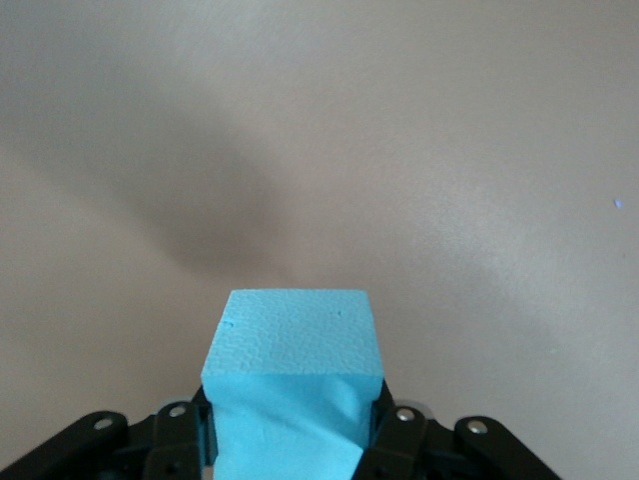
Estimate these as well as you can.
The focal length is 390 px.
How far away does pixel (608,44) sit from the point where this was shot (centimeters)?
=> 23.2 centimeters
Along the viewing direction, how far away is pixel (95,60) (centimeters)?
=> 23.2 centimeters
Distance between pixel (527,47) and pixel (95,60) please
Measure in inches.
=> 10.3 inches
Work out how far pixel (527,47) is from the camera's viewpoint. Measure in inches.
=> 9.1 inches
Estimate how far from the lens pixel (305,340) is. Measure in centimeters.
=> 13.4 centimeters
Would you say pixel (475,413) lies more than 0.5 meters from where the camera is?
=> no
